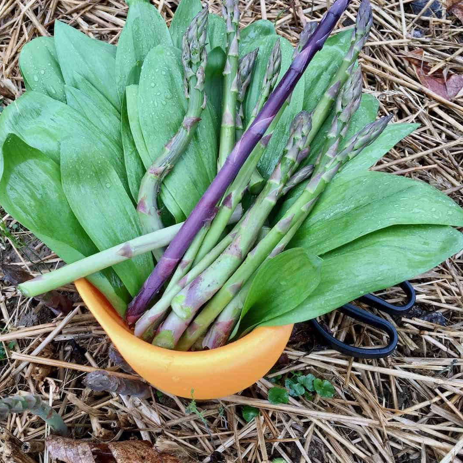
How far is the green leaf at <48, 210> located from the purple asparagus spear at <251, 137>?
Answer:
My estimate is 12.7cm.
